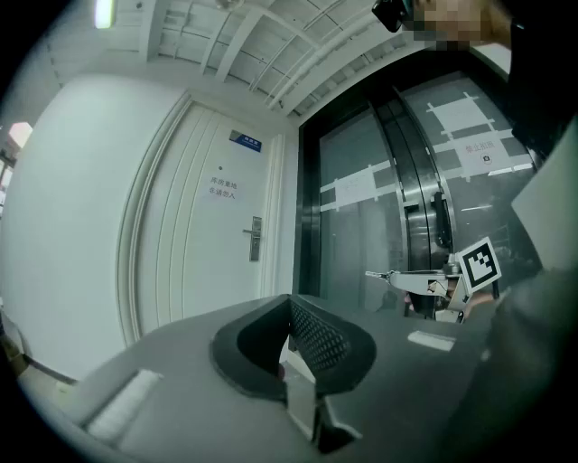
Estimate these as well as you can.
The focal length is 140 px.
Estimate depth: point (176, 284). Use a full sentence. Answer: Point (176, 284) sits 65.1 cm from the camera.
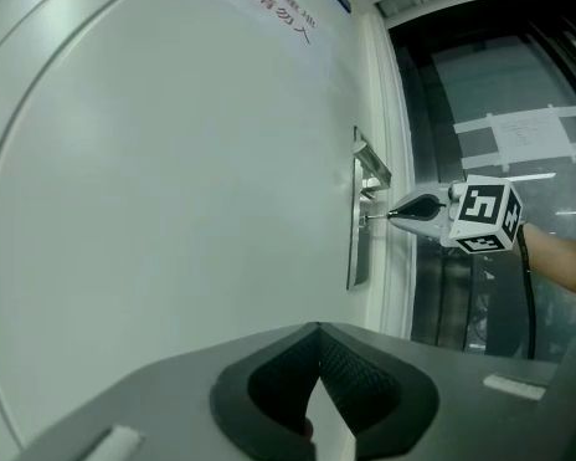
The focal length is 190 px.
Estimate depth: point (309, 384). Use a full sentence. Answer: Point (309, 384) sits 8.9 cm from the camera.
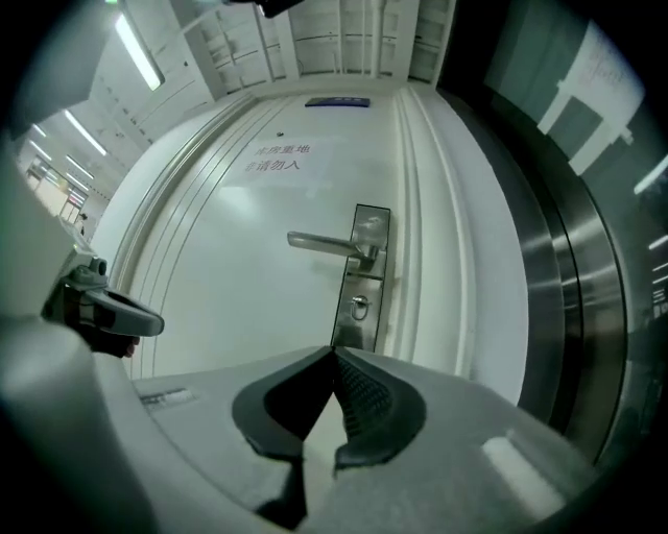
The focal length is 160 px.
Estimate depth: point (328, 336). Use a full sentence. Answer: Point (328, 336) sits 24.2 cm from the camera.
